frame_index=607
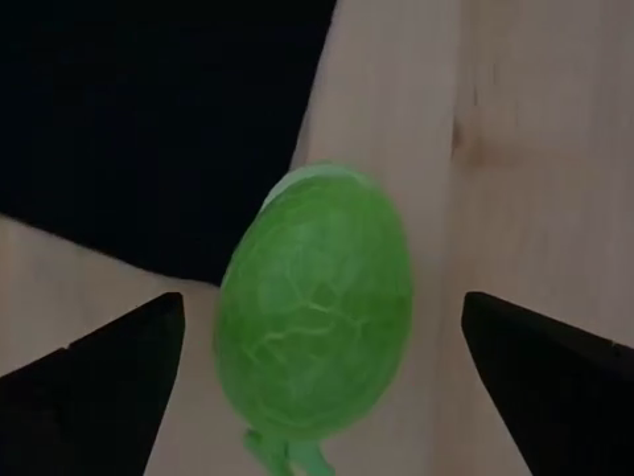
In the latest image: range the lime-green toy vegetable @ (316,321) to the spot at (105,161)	8 centimetres
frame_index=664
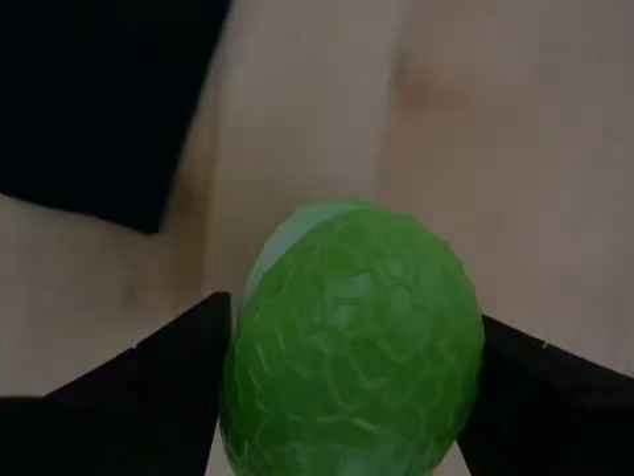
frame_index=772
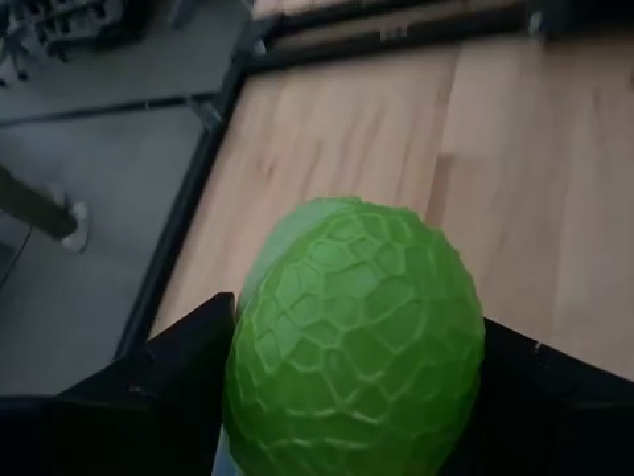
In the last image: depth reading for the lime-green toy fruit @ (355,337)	7 centimetres
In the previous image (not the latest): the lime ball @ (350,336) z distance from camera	7 centimetres
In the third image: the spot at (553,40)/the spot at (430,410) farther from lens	the spot at (553,40)
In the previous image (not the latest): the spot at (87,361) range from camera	12 centimetres
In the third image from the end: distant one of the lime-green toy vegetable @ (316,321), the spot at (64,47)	the spot at (64,47)
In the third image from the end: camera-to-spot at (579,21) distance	15 centimetres
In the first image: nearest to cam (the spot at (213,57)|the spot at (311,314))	the spot at (311,314)
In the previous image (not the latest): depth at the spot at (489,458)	8 centimetres
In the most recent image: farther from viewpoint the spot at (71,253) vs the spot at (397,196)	the spot at (71,253)
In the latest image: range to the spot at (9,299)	201 centimetres
